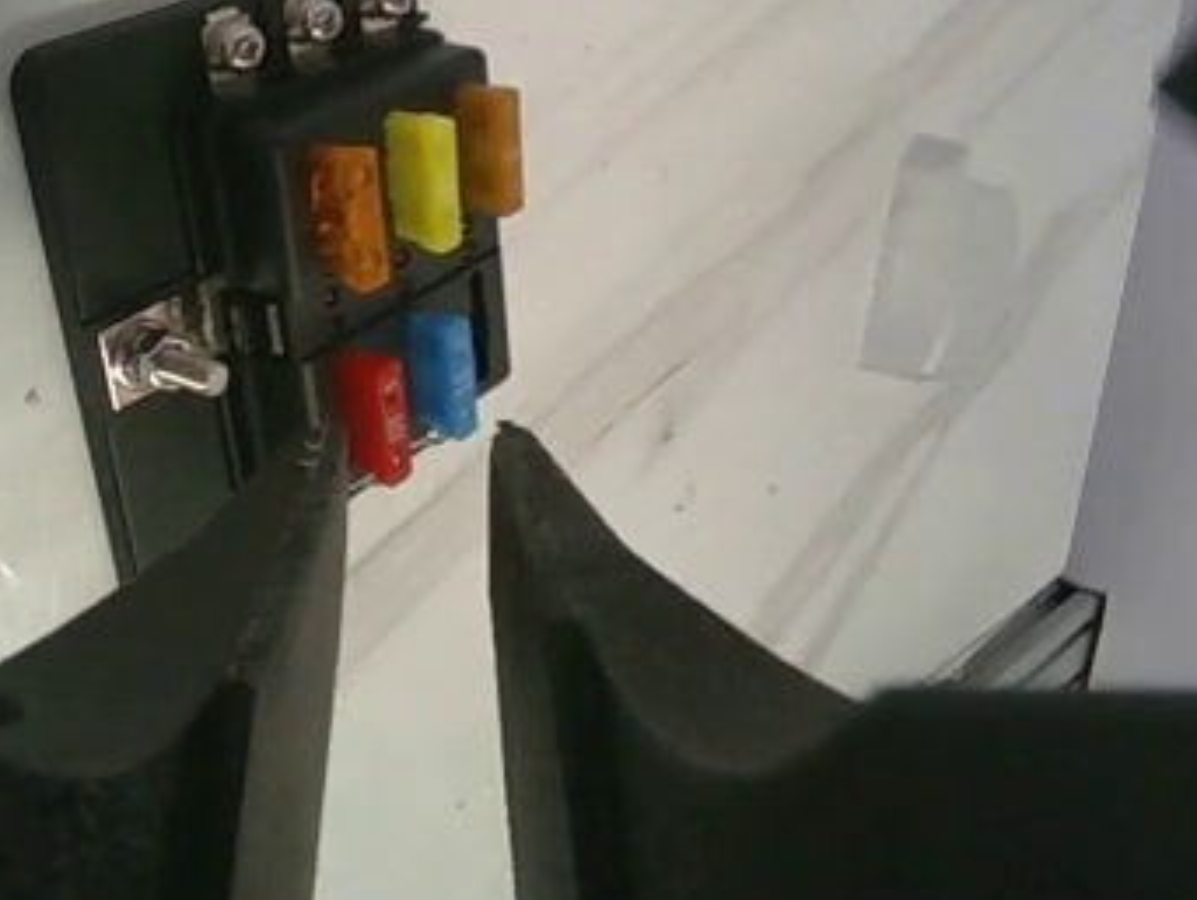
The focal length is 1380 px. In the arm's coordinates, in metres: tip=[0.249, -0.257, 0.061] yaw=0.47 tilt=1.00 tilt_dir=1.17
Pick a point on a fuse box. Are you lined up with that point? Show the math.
Fuse box: pixel (271, 166)
Spot straight below the gripper: (110, 353)
Error right in the picture: about 0.016 m
Error up in the picture: about 0.023 m
Picture right, in the arm's axes = (cos(yaw), sin(yaw)) = (cos(0.47), sin(0.47)) = (0.892, 0.453)
Picture up, in the arm's axes = (-sin(yaw), cos(yaw)) = (-0.453, 0.892)
Move = error right * picture right + error up * picture up = 0.016 * (0.892, 0.453) + 0.023 * (-0.453, 0.892) = (0.004, 0.028) m
New position = tip + move = (0.249, -0.257) + (0.004, 0.028) = (0.253, -0.229) m
Length of the move = sqrt(0.004^2 + 0.028^2) = 0.028 m
Lined up (within 0.02 m)? 0.028 >= 0.02, so no
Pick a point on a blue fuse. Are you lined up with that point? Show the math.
Blue fuse: pixel (442, 362)
Spot straight below the gripper: (110, 353)
Error right in the picture: about 0.040 m
Error up in the picture: about -0.008 m
Picture right, in the arm's axes = (cos(yaw), sin(yaw)) = (cos(0.47), sin(0.47)) = (0.892, 0.453)
Picture up, in the arm's axes = (-sin(yaw), cos(yaw)) = (-0.453, 0.892)
Move = error right * picture right + error up * picture up = 0.040 * (0.892, 0.453) + (-0.008) * (-0.453, 0.892) = (0.039, 0.011) m
New position = tip + move = (0.249, -0.257) + (0.039, 0.011) = (0.288, -0.246) m
Length of the move = sqrt(0.039^2 + 0.011^2) = 0.041 m
Lined up (within 0.02 m)? 0.041 >= 0.02, so no
